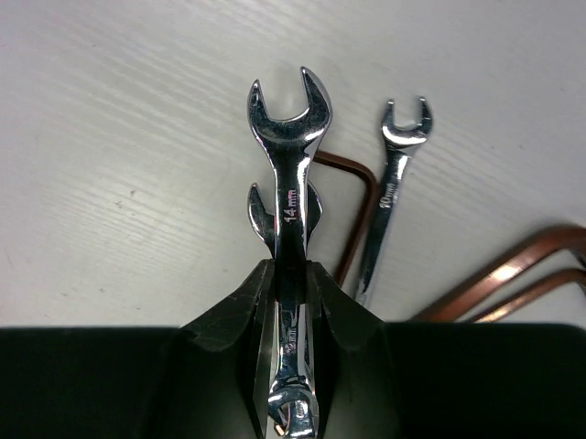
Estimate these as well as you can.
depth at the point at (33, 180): 5.7 inches
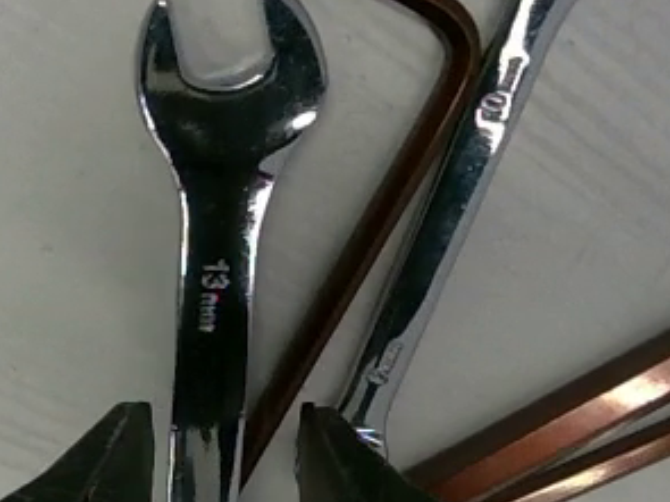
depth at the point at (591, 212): 6.3 inches
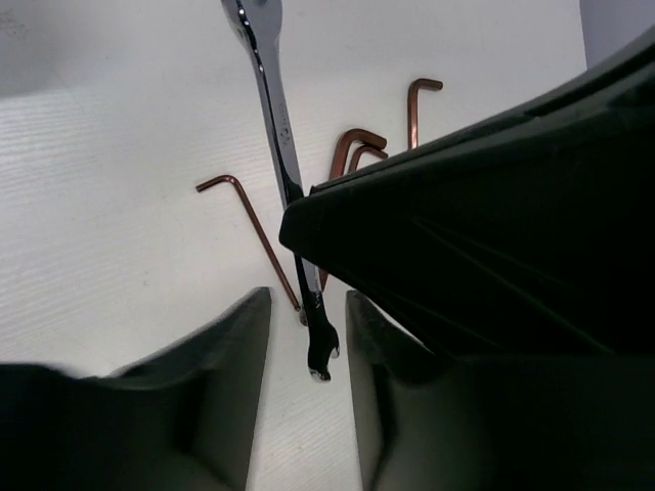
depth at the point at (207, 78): 11.3 inches
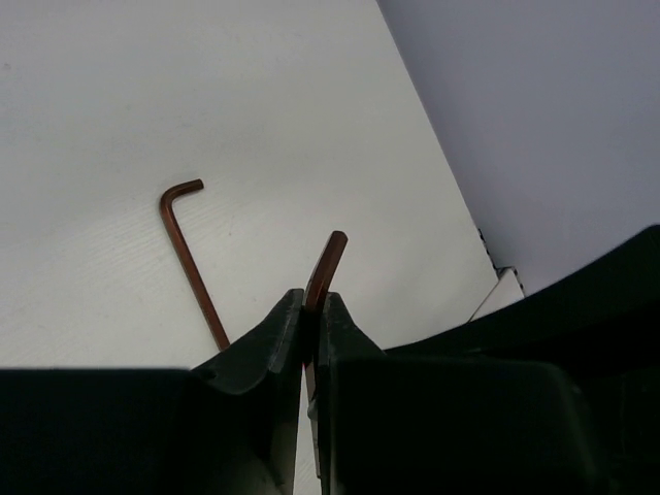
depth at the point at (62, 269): 11.8 inches
